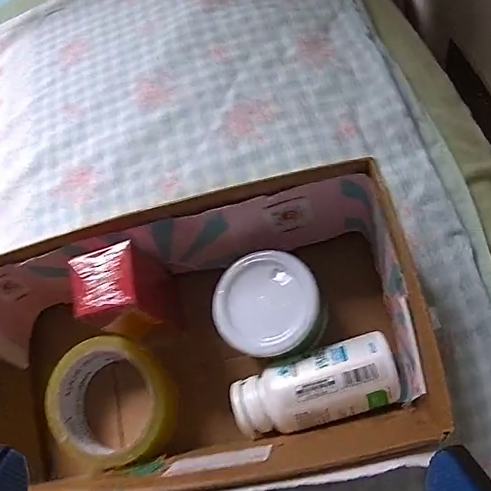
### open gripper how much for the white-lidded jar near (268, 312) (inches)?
around 3 inches

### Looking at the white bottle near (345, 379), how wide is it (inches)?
around 2 inches

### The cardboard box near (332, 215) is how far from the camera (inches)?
around 13 inches

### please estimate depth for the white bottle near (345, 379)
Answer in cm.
around 29 centimetres

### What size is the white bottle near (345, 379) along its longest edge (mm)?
around 109 millimetres

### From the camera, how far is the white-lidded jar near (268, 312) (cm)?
around 30 centimetres

